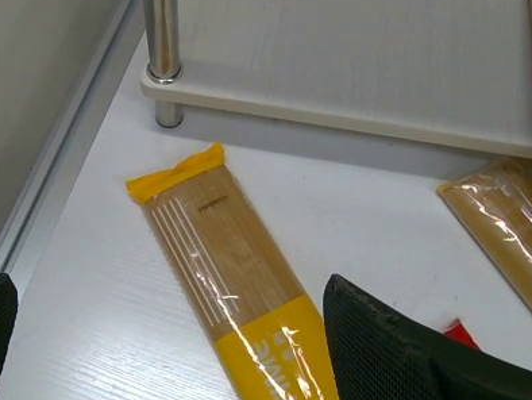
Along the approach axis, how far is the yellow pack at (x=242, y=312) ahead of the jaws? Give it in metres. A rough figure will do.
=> Around 0.12 m.
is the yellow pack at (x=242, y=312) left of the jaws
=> No.
